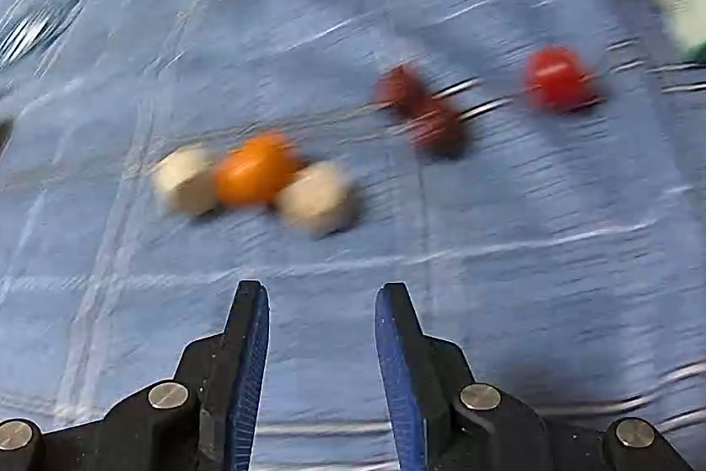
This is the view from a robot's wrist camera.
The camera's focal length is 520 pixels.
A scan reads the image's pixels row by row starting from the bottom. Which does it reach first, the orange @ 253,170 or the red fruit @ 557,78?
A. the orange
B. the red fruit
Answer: A. the orange
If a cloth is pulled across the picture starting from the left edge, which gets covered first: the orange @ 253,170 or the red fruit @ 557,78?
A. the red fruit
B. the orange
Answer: B. the orange
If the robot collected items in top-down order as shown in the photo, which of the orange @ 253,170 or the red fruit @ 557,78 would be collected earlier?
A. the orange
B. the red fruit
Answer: B. the red fruit
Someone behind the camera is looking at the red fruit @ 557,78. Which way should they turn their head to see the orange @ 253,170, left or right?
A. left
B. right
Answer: A. left
